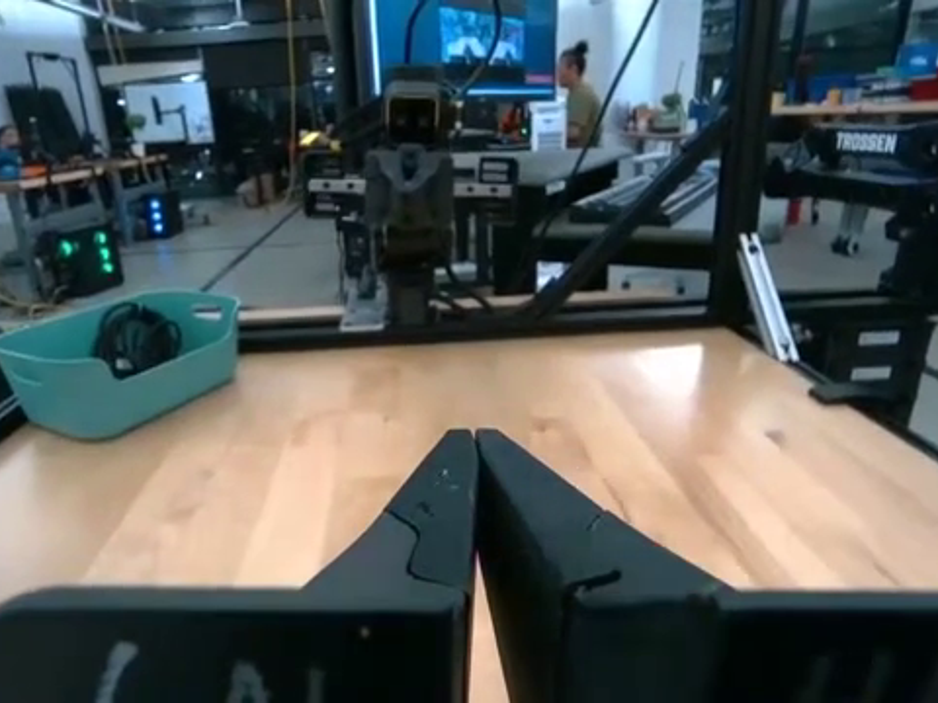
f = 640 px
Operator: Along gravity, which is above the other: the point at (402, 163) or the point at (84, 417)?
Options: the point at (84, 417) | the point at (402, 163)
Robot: the point at (402, 163)
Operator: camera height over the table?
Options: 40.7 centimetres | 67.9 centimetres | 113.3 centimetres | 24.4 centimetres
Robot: 24.4 centimetres
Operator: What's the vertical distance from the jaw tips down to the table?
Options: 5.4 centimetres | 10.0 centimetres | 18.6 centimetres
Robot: 18.6 centimetres
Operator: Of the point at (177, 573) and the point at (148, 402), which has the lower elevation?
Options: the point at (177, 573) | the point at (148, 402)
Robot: the point at (177, 573)
